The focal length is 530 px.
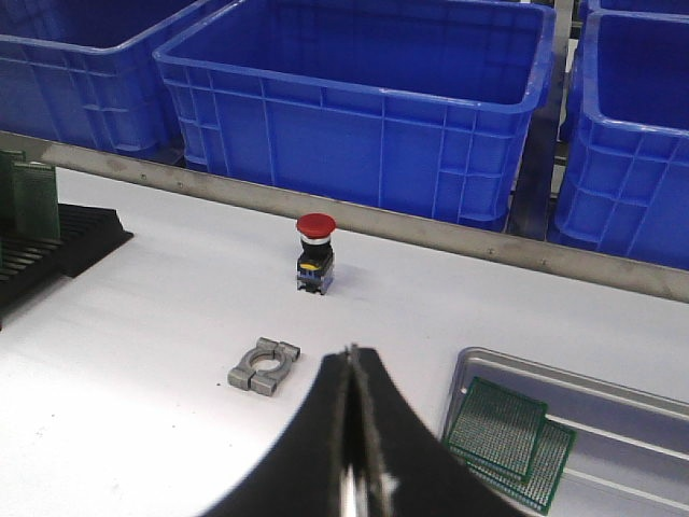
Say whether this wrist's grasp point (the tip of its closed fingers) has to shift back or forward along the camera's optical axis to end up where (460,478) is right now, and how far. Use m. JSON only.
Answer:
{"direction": "back", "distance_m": 0.048}

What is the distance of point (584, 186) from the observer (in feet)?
1.733

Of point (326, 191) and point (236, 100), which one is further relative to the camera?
point (326, 191)

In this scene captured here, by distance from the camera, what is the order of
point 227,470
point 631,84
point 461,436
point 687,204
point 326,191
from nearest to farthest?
point 227,470, point 461,436, point 687,204, point 326,191, point 631,84

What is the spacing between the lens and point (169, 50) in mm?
623

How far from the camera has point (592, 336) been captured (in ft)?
1.641

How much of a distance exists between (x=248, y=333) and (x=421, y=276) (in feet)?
0.645

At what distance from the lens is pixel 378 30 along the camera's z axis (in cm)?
80.6

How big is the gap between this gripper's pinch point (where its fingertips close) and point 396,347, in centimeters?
37.0

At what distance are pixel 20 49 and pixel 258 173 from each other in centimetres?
33.2

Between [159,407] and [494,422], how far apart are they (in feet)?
0.851

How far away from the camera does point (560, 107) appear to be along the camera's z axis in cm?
80.4

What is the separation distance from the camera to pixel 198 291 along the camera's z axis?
1.763 feet

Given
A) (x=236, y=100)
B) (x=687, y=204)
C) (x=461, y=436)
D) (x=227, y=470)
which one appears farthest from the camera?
(x=236, y=100)

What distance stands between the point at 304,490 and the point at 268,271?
50.6 centimetres

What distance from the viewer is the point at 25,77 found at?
69.3 cm

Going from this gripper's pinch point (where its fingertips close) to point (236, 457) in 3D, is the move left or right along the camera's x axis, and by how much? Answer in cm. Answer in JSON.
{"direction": "left", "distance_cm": 7.8}

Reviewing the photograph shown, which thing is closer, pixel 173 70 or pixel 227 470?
pixel 227 470

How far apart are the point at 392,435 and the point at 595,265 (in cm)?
54.8

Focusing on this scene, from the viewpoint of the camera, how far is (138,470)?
370mm

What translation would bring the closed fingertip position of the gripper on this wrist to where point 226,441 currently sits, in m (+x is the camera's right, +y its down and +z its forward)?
(-0.087, 0.111, 0.275)

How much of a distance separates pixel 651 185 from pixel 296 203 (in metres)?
0.378

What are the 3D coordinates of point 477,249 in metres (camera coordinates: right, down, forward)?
(0.154, 0.004, 0.601)

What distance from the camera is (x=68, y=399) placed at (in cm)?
41.9

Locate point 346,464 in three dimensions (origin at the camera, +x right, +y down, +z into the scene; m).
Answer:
(0.001, 0.032, 0.079)

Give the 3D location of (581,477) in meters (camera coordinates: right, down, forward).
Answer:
(0.168, 0.162, 0.374)
